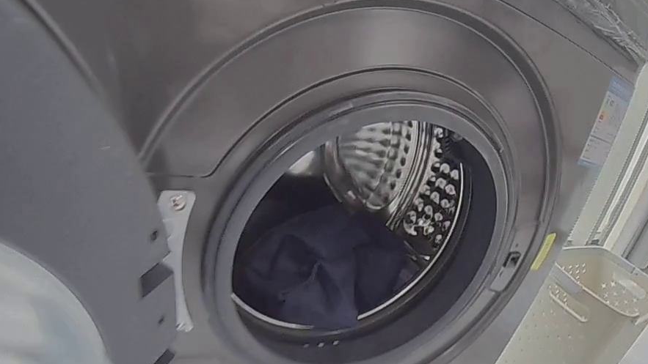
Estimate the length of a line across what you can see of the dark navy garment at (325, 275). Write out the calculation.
Physical size ≈ 16.0 cm
Edge pixels: (284, 221), (357, 316)
Size in the image = √((357 − 284)² + (316 − 221)²) = 120 px
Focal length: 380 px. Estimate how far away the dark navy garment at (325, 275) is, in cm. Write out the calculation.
Depth = focal length × physical size ÷ size in the image = 380 × 16.0 ÷ 120 = 50.7 cm
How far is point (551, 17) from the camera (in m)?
0.271
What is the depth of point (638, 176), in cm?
169.3
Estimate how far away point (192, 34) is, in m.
0.196
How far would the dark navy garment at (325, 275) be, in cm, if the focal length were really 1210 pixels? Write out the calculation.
Depth = focal length × physical size ÷ size in the image = 1210 × 16.0 ÷ 120 = 161.3 cm
